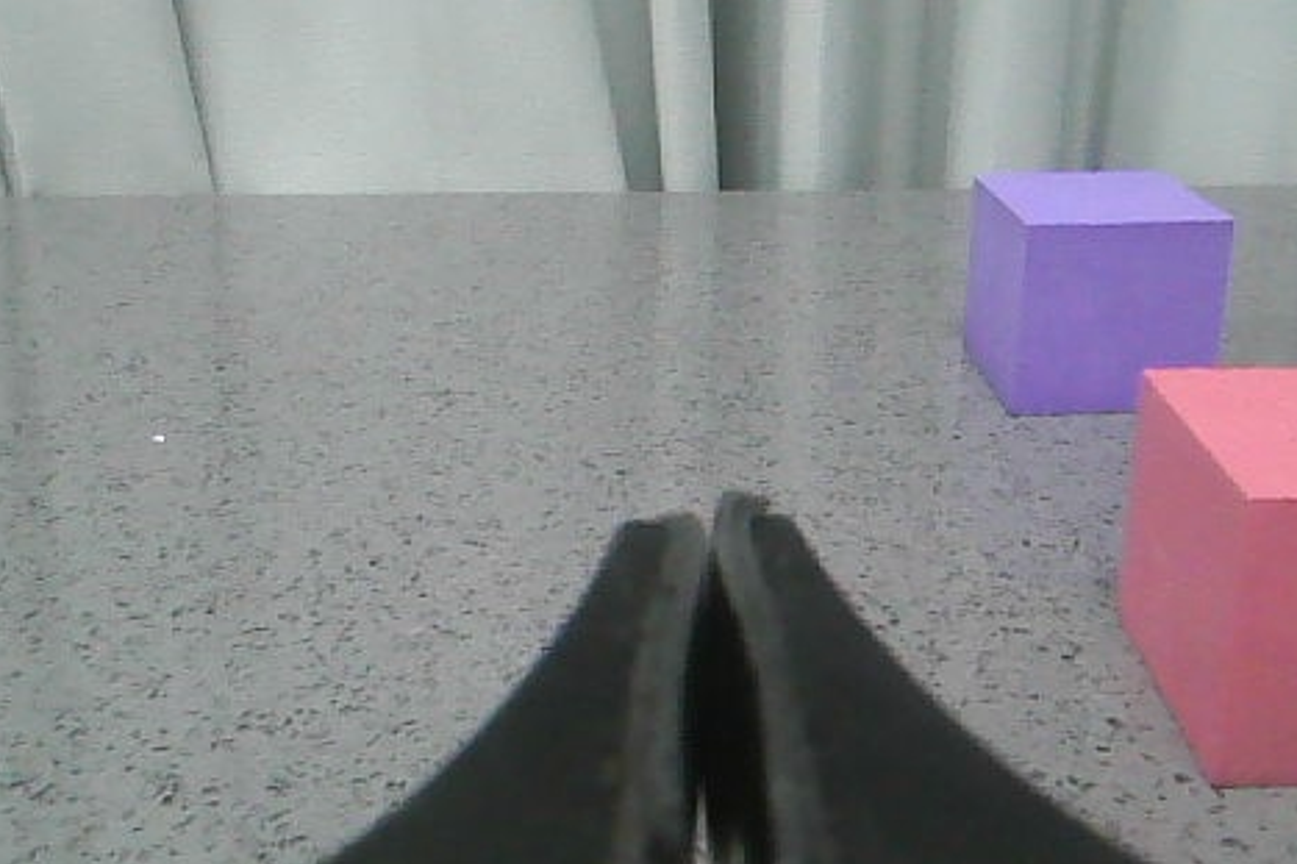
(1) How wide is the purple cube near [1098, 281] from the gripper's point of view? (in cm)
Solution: 8.1
